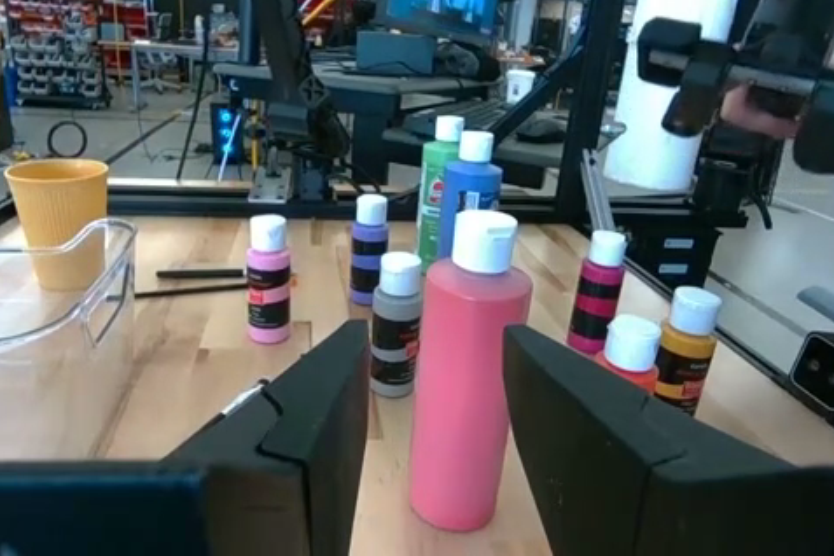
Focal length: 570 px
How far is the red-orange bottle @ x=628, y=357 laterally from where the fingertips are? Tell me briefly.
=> Probably 119 mm to the right.
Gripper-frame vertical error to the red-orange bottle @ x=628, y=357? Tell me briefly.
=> Offset is 104 mm down.
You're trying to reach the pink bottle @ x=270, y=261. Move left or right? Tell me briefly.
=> Pretty sure it's left.
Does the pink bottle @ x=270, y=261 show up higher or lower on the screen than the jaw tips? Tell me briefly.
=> The pink bottle @ x=270, y=261 is higher in the camera image.
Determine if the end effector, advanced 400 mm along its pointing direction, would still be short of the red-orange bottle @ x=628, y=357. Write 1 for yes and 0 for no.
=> 0
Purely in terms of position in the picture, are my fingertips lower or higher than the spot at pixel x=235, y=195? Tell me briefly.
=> In the picture, the fingertips appear lower than the spot at pixel x=235, y=195.
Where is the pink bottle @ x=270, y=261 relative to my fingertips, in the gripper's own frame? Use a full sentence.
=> Move the gripper 100 mm to the left, 103 mm down and 307 mm forward.
